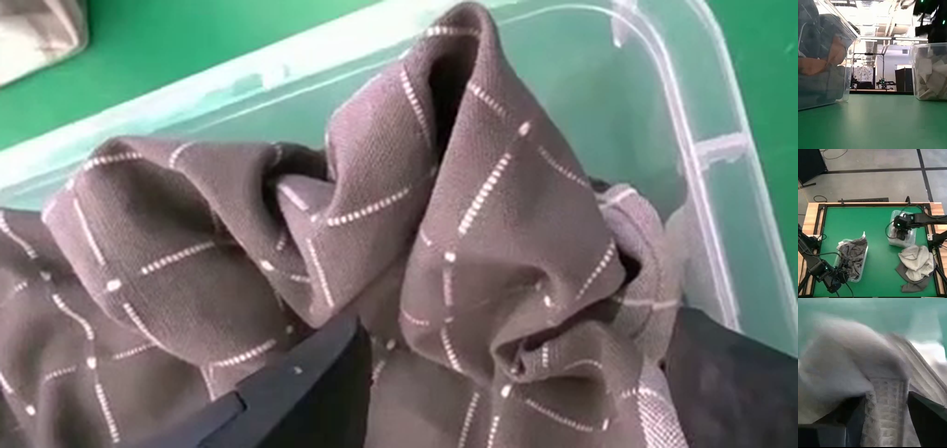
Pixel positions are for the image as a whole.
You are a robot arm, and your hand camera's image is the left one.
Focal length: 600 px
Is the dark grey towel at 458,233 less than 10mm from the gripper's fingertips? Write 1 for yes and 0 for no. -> 0
